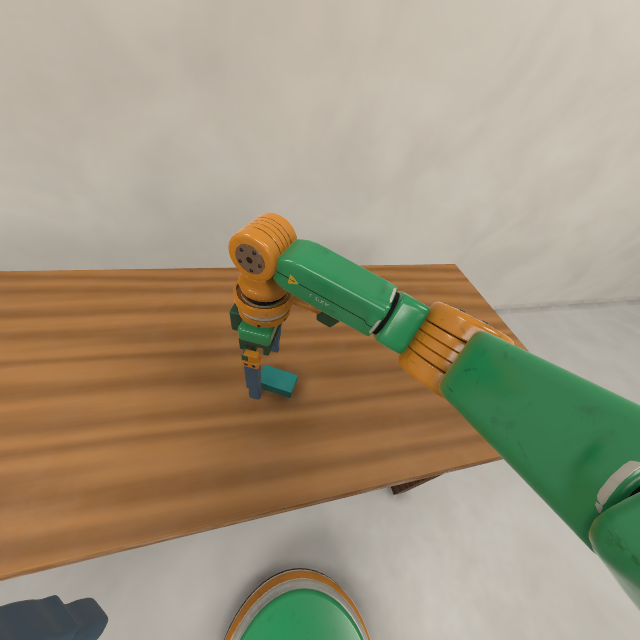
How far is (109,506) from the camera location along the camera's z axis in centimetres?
32.4

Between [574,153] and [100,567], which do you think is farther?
[574,153]

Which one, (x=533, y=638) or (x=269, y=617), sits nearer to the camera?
(x=269, y=617)

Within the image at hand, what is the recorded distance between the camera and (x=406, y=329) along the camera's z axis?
0.772 feet

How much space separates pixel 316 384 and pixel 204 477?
21.1cm

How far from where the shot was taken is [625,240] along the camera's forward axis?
1.632 m

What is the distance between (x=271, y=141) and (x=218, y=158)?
178mm

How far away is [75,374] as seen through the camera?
0.422 m

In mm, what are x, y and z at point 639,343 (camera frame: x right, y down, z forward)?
(2280, 168, 1910)

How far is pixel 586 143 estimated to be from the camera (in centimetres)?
108.9

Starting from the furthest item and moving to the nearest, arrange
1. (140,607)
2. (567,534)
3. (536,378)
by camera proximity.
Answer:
(567,534) → (140,607) → (536,378)

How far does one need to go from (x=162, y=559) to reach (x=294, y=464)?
85.4 cm

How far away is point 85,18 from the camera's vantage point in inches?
23.60

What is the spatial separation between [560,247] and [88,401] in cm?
215.7

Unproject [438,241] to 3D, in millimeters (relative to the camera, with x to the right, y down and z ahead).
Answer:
(585, -387, 1320)

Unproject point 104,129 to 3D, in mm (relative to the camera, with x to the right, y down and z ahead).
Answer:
(-601, -532, 747)

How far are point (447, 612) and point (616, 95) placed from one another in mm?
1880

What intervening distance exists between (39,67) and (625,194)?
231.7 cm

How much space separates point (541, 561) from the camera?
98.6 centimetres

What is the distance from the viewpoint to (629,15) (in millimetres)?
802

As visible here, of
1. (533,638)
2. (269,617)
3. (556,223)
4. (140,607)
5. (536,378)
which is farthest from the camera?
(556,223)

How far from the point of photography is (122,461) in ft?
1.169
